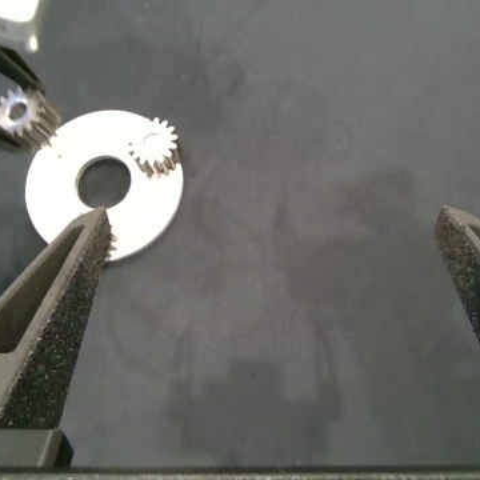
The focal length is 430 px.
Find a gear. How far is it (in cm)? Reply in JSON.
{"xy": [154, 151], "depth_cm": 36.3}
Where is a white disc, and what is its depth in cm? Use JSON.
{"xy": [95, 138], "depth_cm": 38.9}
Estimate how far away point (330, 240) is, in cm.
36.0
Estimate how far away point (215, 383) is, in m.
0.338
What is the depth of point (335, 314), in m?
0.346
